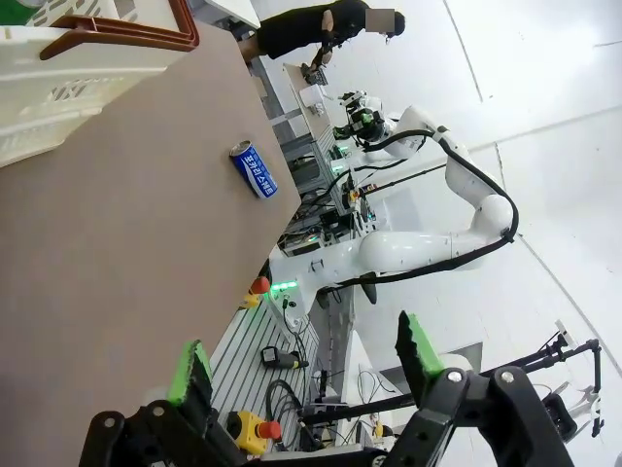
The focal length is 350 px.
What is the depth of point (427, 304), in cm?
408.6
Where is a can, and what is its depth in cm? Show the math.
Location: (254, 170)
Opposite edges: (237, 144), (269, 196)
Apparent size = √((269 − 237)² + (196 − 144)²) = 61 px
Real size ≈ 13.9 cm
Depth = focal length × real size ÷ apparent size = 350 × 13.9 ÷ 61 = 79.8 cm
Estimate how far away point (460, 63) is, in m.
3.680
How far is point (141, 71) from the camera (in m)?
0.236
